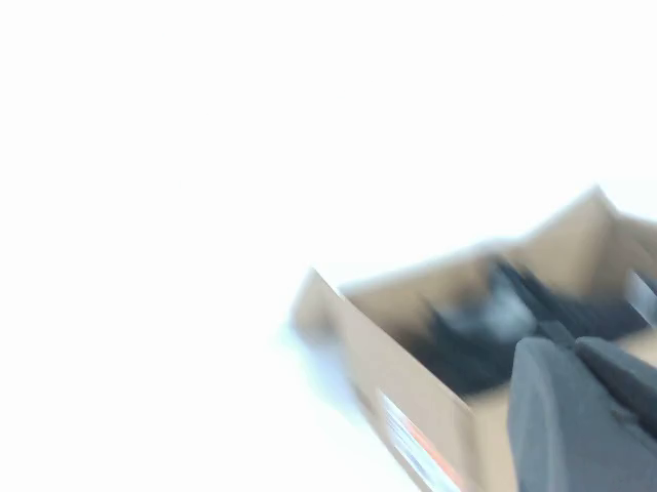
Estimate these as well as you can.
Input: does the box at pixel <411, 411> sit further than 1m away from the lens
Return a boolean.
Output: false
Input: I want to know how far pixel <157, 472> is from the camera. Tell me briefly.
Output: Maybe 0.579m.
Input: How far does the camera sit from the shoes at pixel <493, 328>? Tell me briefly.
Output: Roughly 0.598m.
Input: Quick one: depth of pixel <437, 335>? Tell me briefly.
Output: It's about 0.613m away.
Input: How far is pixel <209, 409> from where the picture was taken? Tell me briefly.
Output: Maybe 0.651m.
